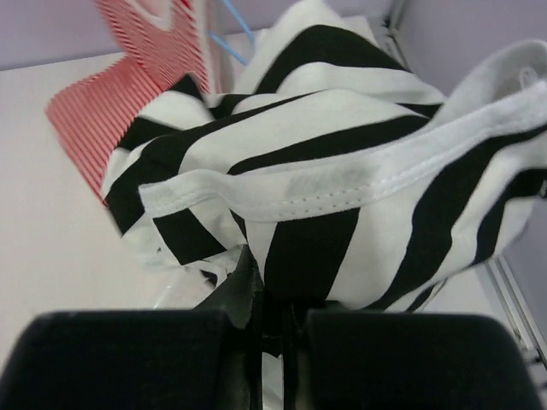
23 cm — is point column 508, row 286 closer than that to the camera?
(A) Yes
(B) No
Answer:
B
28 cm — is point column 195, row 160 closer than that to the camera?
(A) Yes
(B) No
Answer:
A
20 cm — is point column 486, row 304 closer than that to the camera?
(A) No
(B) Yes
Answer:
A
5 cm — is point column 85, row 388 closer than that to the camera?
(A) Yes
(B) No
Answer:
A
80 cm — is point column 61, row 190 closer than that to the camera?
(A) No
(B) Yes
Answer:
B
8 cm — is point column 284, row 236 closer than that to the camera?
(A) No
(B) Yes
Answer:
A
